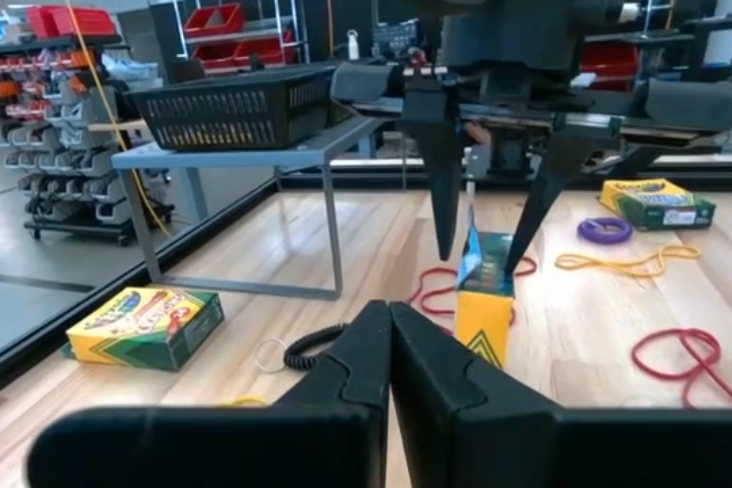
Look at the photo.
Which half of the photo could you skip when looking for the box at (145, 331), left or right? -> right
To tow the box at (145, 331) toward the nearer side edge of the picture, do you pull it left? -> yes
